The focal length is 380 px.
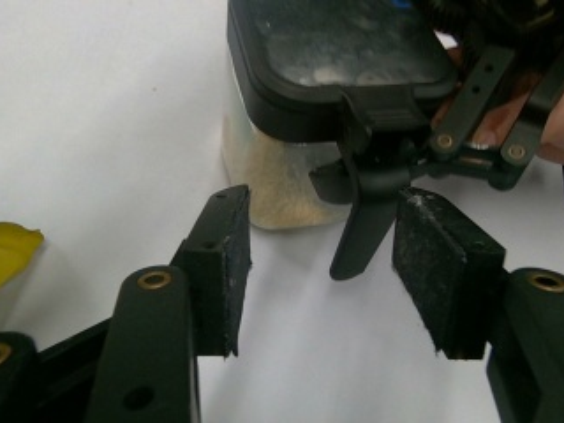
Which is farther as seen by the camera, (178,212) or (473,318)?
(178,212)

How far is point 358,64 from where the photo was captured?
13.2cm

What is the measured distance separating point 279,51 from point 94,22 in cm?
16.8

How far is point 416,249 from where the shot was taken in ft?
0.30

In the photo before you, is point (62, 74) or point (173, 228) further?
point (62, 74)

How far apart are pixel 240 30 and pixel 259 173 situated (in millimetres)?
53

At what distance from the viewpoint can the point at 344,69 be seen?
5.09 inches

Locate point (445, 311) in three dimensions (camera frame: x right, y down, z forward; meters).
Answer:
(0.034, 0.021, 0.078)

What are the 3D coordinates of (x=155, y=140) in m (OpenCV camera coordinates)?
(-0.066, -0.038, 0.202)

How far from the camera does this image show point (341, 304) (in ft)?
0.60

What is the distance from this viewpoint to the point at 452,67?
0.463 ft

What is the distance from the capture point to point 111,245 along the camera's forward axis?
6.60 inches

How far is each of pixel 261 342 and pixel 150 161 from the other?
0.10 meters

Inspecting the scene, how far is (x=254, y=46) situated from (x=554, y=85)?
0.333 ft

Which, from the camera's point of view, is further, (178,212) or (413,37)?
(178,212)

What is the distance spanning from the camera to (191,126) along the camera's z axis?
8.37 inches

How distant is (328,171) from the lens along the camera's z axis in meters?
0.14
